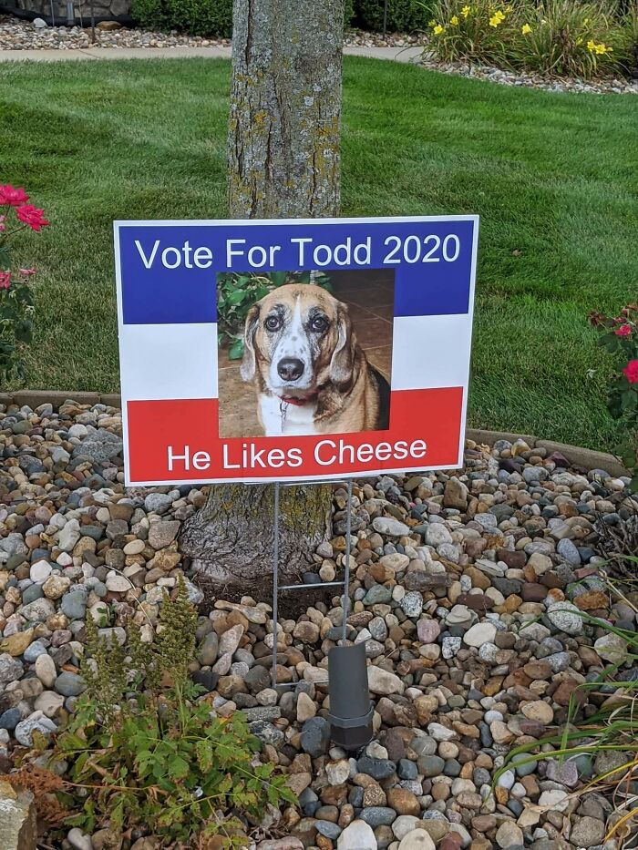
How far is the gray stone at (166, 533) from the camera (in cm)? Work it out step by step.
Edges: (147, 535), (177, 535)
Physical span ≈ 9.4 cm
Span in the image = 177 − 147 = 30 px
Focal length ≈ 970 px
Distance = focal length × physical span / span in the image = 970 × 9.4 / 30 = 303.9 cm
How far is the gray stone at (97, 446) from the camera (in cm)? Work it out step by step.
Edges: (73, 449), (122, 449)
Physical span ≈ 18.3 cm
Span in the image = 122 − 73 = 49 px
Distance = focal length × physical span / span in the image = 970 × 18.3 / 49 = 362.3 cm
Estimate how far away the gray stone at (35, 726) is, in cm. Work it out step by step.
Edges: (18, 743), (51, 719)
Physical span ≈ 10.1 cm
Span in the image = √((51 − 18)² + (743 − 719)²) = 41 px
Distance = focal length × physical span / span in the image = 970 × 10.1 / 41 = 239.0 cm
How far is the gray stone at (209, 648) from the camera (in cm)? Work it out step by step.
Edges: (210, 631), (206, 666)
Physical span ≈ 9.7 cm
Span in the image = √((210 − 206)² + (666 − 631)²) = 35 px
Distance = focal length × physical span / span in the image = 970 × 9.7 / 35 = 268.8 cm
